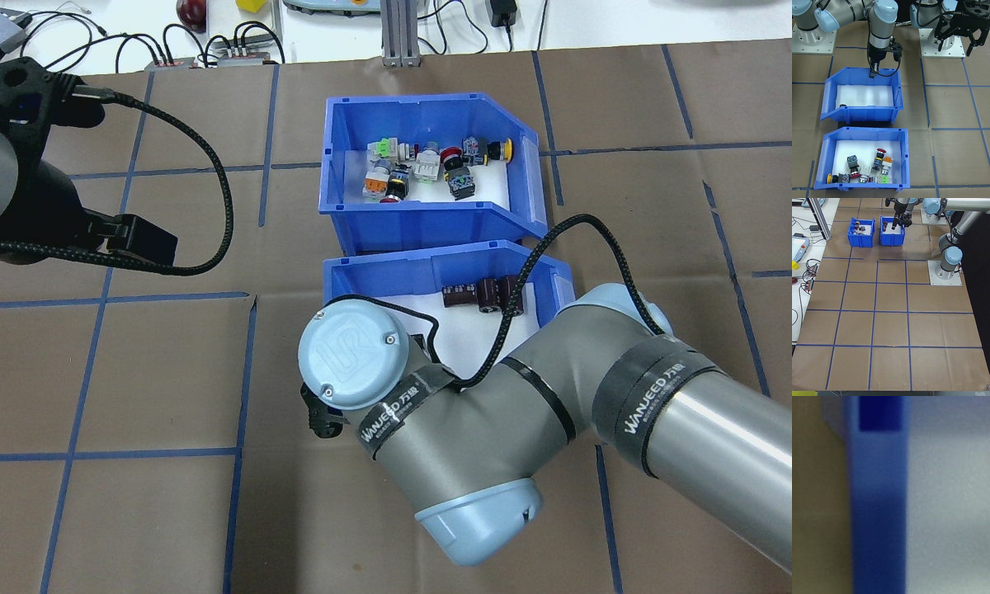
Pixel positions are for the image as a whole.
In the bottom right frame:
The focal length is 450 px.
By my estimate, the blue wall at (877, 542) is 0.10 m from the camera.
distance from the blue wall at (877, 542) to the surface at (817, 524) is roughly 0.13 m
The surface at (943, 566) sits 0.24 m from the camera.
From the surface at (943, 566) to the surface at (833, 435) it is 0.09 m.
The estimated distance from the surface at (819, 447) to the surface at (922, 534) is 0.07 m.
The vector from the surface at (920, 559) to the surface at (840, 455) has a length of 0.07 m.
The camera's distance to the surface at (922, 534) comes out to 0.23 m.
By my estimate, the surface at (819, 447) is 0.22 m from the camera.
